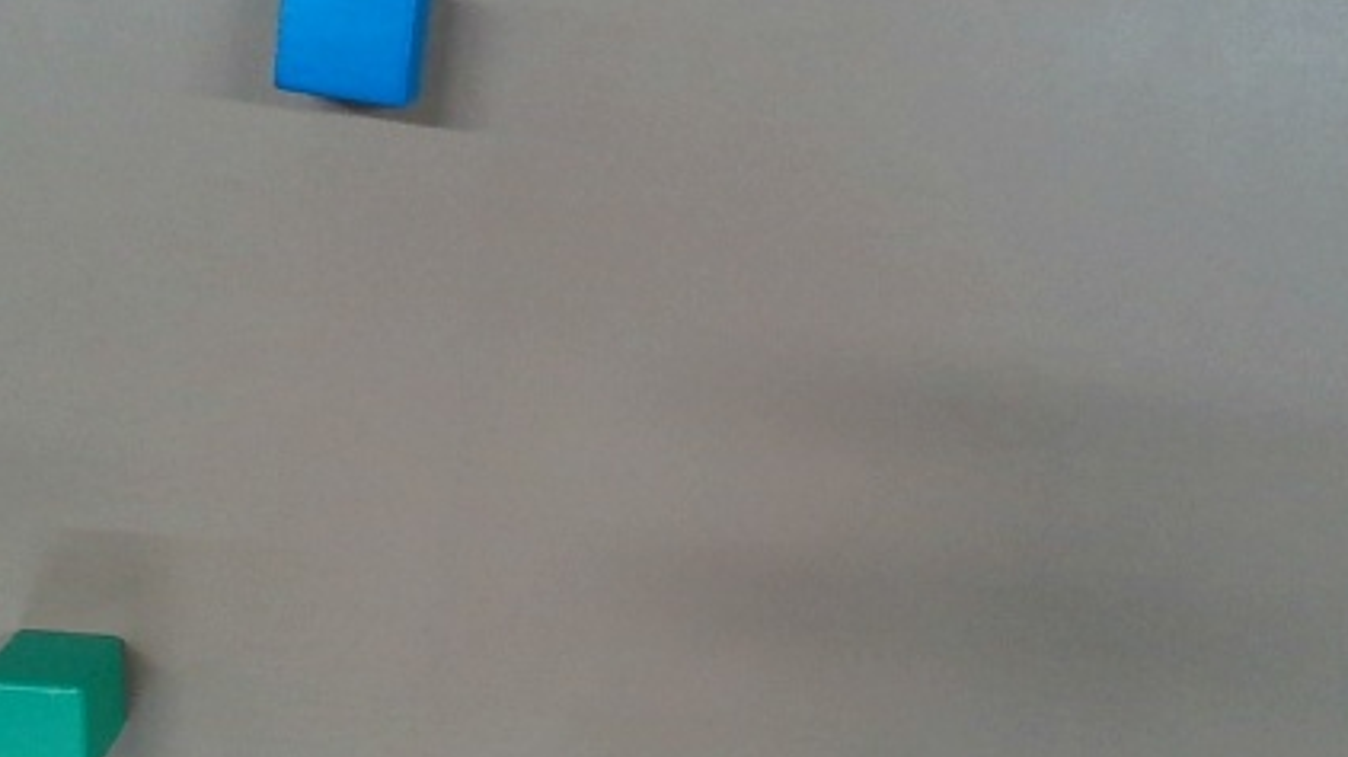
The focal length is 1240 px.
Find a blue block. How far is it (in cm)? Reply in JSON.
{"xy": [349, 33], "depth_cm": 45.6}
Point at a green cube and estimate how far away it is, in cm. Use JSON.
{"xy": [52, 694], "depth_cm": 53.5}
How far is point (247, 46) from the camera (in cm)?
50.4
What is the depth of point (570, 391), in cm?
54.7
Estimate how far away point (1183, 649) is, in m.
0.59
